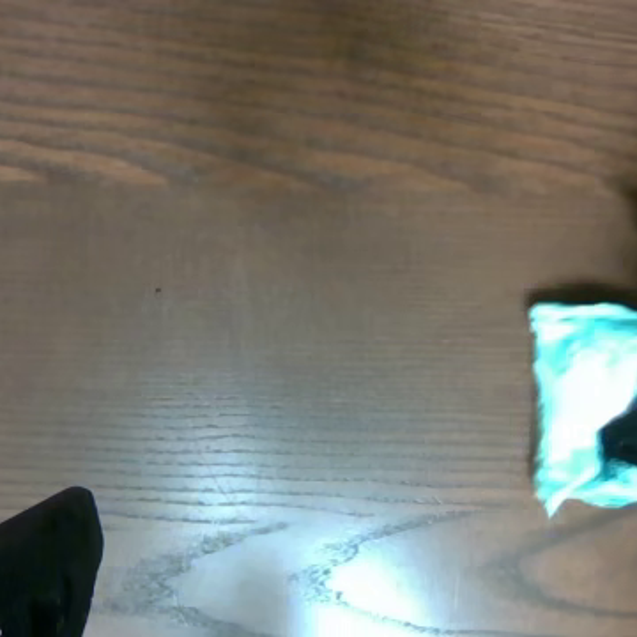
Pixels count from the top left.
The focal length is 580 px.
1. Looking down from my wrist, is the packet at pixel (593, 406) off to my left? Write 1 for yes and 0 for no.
0
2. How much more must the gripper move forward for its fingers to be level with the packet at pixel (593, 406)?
8.1 in
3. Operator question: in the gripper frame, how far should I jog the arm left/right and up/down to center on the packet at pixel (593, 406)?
right by 5.0 in / down by 4.7 in
